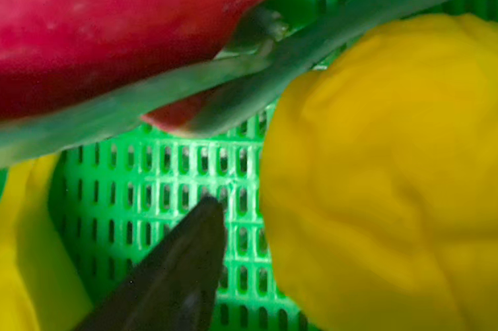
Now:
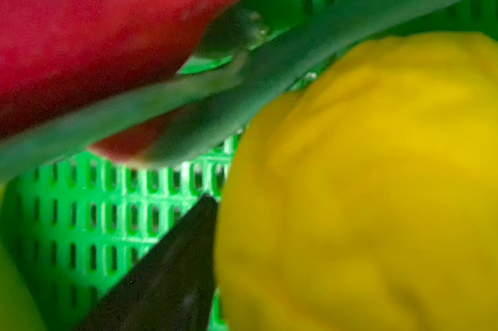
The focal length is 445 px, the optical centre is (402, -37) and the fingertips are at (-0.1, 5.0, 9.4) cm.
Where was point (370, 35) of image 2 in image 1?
[376, 25]
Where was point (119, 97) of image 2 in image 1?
[174, 72]
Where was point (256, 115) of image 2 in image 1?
[281, 92]
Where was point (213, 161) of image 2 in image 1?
[237, 146]
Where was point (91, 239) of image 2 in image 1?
[128, 215]
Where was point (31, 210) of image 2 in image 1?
[75, 190]
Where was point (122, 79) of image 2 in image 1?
[175, 59]
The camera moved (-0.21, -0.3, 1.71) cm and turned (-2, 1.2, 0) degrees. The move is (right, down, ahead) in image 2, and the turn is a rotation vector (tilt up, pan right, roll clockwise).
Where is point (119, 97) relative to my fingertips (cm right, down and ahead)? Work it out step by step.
In image 1: (174, 72)
Lens distortion: small
Corrected for the turn = (174, 72) rotated by (2, -1.2, 0) degrees = (164, 57)
Disparity in x = 164 − 119 = 45 px
Pixels from centre = 164 − 402 = -238 px
Depth = (focal length × move right − pixels from centre × move ahead) / disparity = (445 × (-0.21) − (-238) × 1.71) / 45 = (-93.45 − (-406.98)) / 45 = 313.53 / 45 = 7.0 cm
Right of the camera = (x − centre x) × depth / focal length = (119 − 402) × 7.0 / 445 = -4.5 cm
Down from the camera = (y − centre y) × depth / focal length = (97 − (-37)) × 7.0 / 445 = 2.1 cm
Offset = (right, down, depth) − fingertips = (-4.5, 2.1, 7.0) − (-0.1, 5.0, 9.4) = (-4.4, -2.9, -2.4) cm
Between the fingers? no
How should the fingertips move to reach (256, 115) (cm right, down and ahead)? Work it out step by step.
In image 1: (281, 92)
Lens distortion: small
Corrected for the turn = (281, 92) rotated by (2, -1.2, 0) degrees = (272, 76)
Disparity in y = 76 − 115 = -39 px
Pixels from centre = 76 − (-37) = 113 px
Depth = (focal length × move down − pixels from centre × move ahead) / disparity = (445 × (-0.3) − 113 × 1.71) / (-39) = (-133.5 − 193.23) / (-39) = -326.73 / (-39) = 8.4 cm
Right of the camera ≈ -2.8 cm
Down from the camera ≈ 2.7 cm
Offset = (right, down, depth) − fingertips = (-2.8, 2.7, 8.4) − (-0.1, 5.0, 9.4) = (-2.7, -2.3, -1.0) cm
Between the fingers? no
